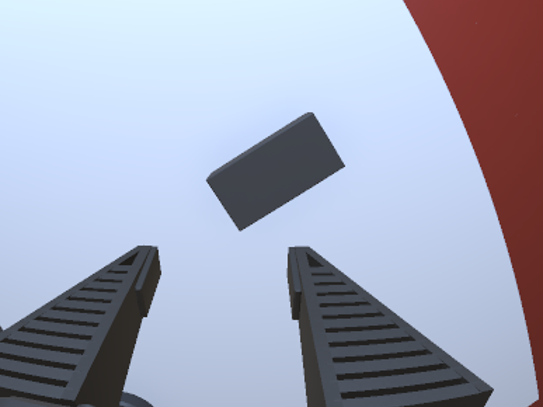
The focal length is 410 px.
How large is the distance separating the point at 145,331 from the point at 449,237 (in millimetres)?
311

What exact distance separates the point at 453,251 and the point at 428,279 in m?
0.037

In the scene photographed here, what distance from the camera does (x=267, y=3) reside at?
315 mm

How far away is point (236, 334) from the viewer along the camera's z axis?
1.242ft

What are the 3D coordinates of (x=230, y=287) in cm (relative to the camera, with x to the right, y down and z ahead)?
(-3.7, 7.7, 36.7)

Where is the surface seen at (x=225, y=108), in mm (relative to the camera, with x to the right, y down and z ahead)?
(-39, -80, 333)

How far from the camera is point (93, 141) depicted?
0.334 metres

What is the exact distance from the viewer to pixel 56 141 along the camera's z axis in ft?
1.090

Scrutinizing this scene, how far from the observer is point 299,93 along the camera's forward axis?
0.333 m

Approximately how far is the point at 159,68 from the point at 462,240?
325 millimetres

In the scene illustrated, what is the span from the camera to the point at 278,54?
0.325 metres

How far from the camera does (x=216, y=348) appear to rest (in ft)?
1.251

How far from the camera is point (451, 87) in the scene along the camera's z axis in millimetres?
951
